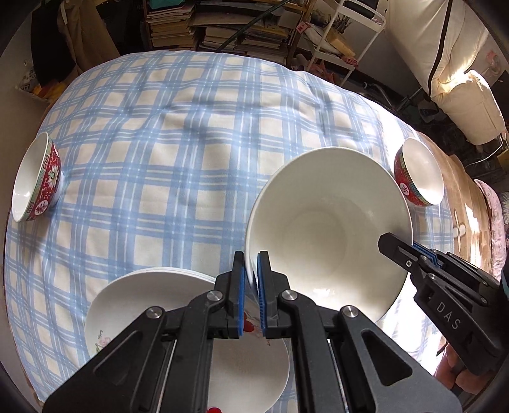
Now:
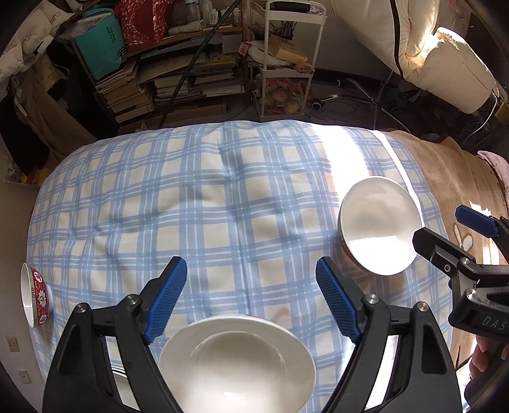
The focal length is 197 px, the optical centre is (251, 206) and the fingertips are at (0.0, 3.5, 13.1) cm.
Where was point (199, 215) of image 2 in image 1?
[298, 120]
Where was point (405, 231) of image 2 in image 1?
[431, 187]
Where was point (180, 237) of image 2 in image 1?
[283, 129]
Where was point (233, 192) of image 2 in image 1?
[322, 115]
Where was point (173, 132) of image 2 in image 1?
[261, 60]
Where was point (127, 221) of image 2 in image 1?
[220, 104]
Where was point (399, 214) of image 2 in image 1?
[430, 173]
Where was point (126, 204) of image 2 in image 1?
[218, 92]
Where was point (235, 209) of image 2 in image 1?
[324, 127]
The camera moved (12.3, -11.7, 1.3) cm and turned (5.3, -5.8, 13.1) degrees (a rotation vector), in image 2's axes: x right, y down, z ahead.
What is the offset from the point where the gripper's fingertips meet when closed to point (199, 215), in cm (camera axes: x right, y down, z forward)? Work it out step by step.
In image 1: (298, 120)
Lens distortion: small
With the camera's turn undone = (298, 120) rotated by (-5.3, 5.8, -13.1) degrees = (299, 129)
Shift in x = 299 − 199 = 100 px
Pixels from centre = 299 − 251 = 48 px
Depth = (focal length × move right − pixels from centre × move ahead) / shift = (197 × 12.3 − 48 × 1.3) / 100 = (2423.1 − 62.4) / 100 = 2360.7 / 100 = 23.6 cm
Right of the camera ≈ -6.4 cm
Down from the camera ≈ 1.1 cm
Offset = (right, down, depth) − fingertips = (-6.4, 1.1, 23.6) − (0.0, 3.5, 13.1) = (-6.4, -2.4, 10.5) cm
Would the fingertips close on that exact spot? no
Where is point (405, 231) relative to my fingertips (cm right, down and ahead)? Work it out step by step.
In image 1: (431, 187)
Lens distortion: too large to triangulate
Depth by eye ≈ 18.8 cm
Right of the camera ≈ 19.2 cm
Down from the camera ≈ 3.0 cm
Offset = (right, down, depth) − fingertips = (19.2, 3.0, 18.8) − (0.0, 3.5, 13.1) = (19.2, -0.5, 5.7) cm
Would the fingertips close on that exact spot? no
